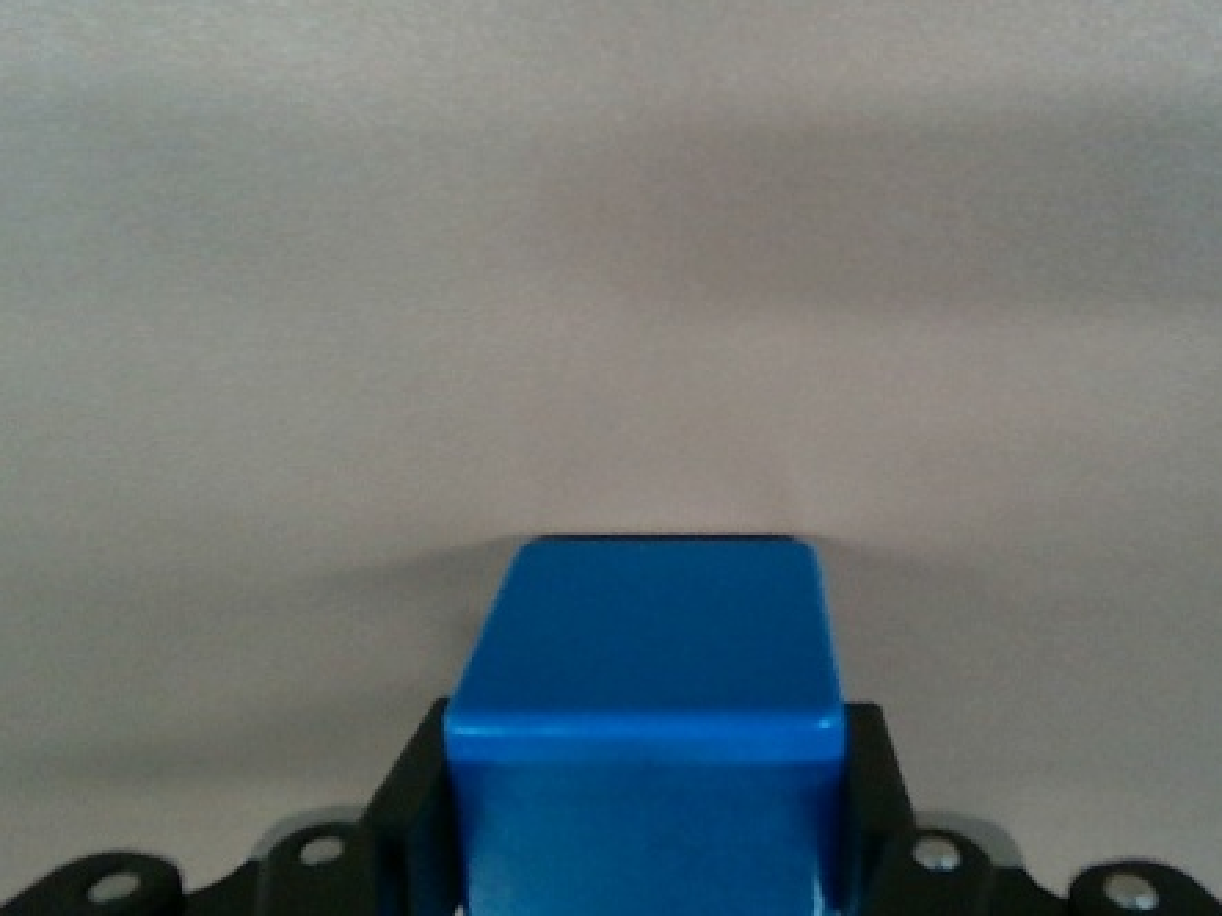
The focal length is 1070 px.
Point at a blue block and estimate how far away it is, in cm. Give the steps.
Position in the image: (646, 715)
Edge pixels: (453, 783), (839, 783)
Apparent size = 839 − 453 = 386 px
Real size ≈ 4.7 cm
Distance = focal length × real size ÷ apparent size = 1070 × 4.7 ÷ 386 = 13.0 cm
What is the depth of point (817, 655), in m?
0.144
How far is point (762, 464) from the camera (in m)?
0.171
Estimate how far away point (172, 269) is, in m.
0.159
